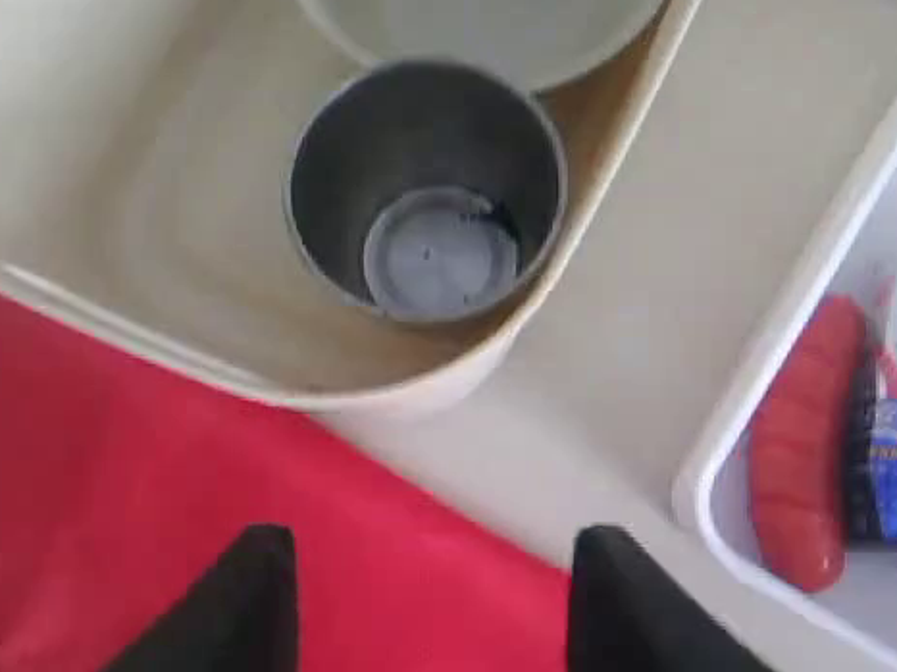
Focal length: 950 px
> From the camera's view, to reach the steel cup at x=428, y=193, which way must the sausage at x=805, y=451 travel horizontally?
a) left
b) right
a
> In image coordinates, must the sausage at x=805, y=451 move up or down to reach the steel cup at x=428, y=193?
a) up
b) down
a
